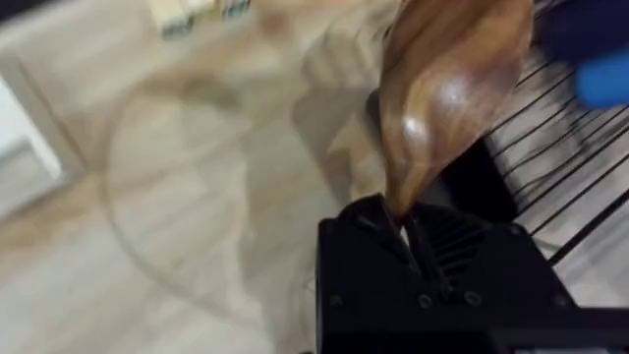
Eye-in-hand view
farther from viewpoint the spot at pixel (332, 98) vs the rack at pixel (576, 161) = rack at pixel (576, 161)
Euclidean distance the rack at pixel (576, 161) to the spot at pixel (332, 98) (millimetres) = 348
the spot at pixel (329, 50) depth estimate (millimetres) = 394
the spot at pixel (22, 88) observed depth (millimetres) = 305
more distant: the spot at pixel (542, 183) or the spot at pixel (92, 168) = spot at pixel (542, 183)
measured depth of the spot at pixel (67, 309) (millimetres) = 348
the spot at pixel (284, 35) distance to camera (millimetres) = 382
